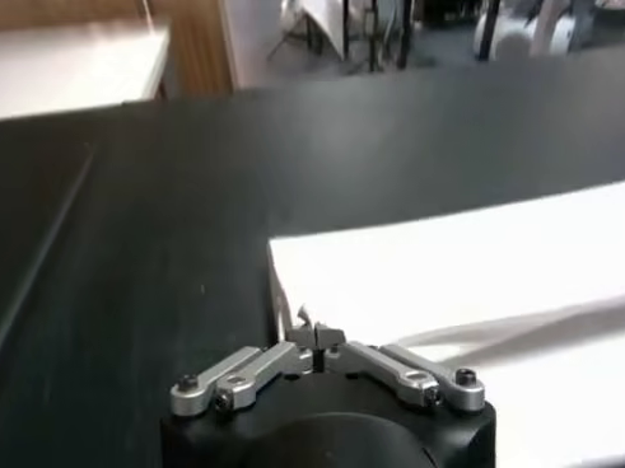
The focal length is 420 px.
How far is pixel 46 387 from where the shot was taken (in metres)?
0.24

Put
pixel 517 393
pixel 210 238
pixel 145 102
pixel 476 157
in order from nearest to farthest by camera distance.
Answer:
pixel 517 393, pixel 210 238, pixel 476 157, pixel 145 102

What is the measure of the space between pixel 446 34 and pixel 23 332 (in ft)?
12.42

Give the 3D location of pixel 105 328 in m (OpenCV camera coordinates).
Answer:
(-0.138, 0.063, 0.271)

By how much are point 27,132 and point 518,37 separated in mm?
2838

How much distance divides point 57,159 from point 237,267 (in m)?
0.29

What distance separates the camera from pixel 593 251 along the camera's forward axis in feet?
0.98

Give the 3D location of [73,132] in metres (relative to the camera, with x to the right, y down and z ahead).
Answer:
(-0.295, -0.125, 0.504)

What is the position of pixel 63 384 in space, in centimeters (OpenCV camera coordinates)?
(-14.8, 8.9, 24.1)

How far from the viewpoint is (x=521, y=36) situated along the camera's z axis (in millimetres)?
2587

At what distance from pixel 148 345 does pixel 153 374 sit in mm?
23

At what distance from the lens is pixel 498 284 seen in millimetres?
285

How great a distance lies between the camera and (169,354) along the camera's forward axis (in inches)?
10.02

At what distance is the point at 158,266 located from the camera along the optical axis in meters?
0.32

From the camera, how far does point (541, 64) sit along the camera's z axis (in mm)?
586

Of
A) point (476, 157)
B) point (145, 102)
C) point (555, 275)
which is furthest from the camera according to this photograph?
point (145, 102)

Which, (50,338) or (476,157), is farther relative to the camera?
(476,157)

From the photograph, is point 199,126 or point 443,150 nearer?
point 443,150

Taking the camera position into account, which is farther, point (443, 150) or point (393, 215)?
point (443, 150)

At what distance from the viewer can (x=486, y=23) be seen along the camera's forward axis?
225.3 centimetres

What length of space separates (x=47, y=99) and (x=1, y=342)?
48.2 cm

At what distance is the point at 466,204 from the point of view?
0.36 meters

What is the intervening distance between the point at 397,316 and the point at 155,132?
0.37 metres
